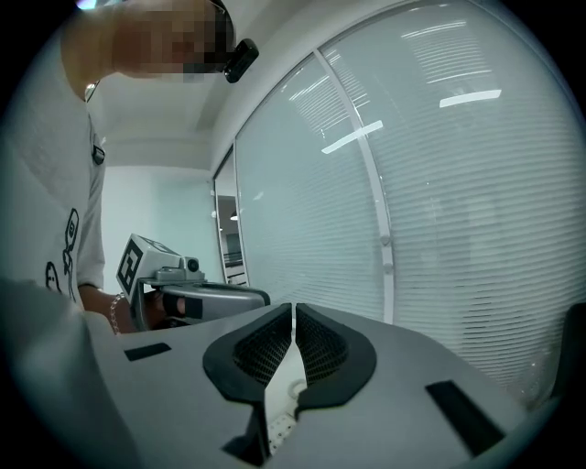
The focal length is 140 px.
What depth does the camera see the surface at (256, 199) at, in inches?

37.4 in

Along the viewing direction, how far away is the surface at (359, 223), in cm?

49.2 cm

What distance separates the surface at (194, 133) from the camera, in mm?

1635 mm

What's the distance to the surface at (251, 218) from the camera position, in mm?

1015 mm

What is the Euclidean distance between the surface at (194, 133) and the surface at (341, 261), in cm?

270.3 cm

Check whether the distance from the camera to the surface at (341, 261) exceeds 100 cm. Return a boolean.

false

